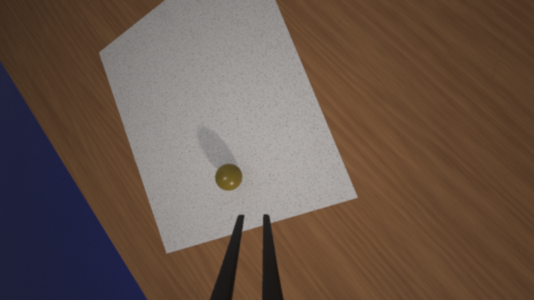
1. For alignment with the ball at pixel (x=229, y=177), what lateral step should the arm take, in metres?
0.043 m left
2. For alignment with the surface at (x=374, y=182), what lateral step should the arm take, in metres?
0.159 m right
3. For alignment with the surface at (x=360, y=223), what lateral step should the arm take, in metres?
0.144 m right
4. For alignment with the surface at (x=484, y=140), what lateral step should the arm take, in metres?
0.270 m right
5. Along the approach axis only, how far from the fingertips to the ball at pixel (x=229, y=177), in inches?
4.8 in
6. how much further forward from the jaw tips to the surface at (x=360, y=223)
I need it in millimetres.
87 mm
